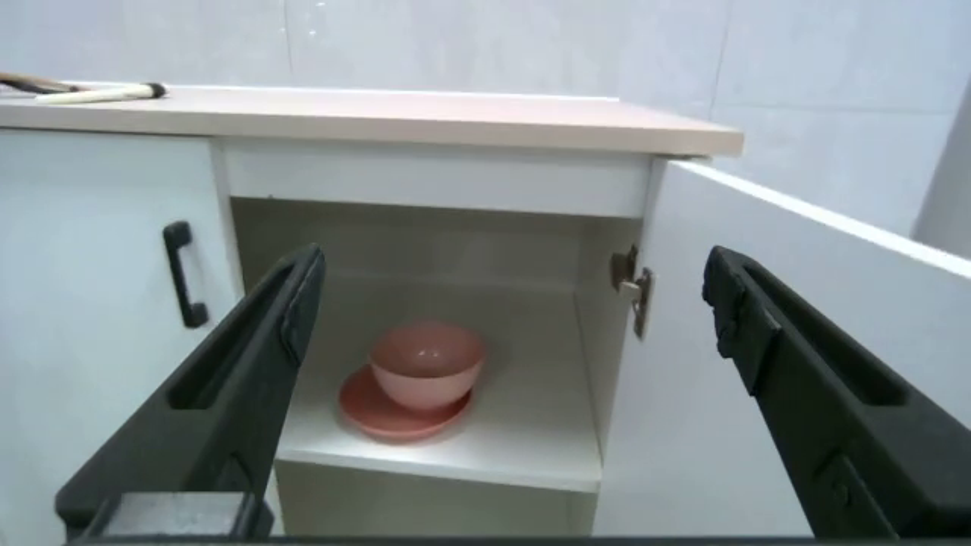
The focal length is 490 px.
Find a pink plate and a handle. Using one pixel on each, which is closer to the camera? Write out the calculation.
Pink plate: pixel (392, 423), depth: about 55.1 cm
Handle: pixel (176, 234), depth: about 41.3 cm
Compare the depths: 41.3 < 55.1
Answer: handle
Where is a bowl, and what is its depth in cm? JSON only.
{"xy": [430, 354], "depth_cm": 64.8}
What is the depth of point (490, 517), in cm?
75.0
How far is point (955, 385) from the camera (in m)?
0.147
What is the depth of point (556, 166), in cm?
37.5
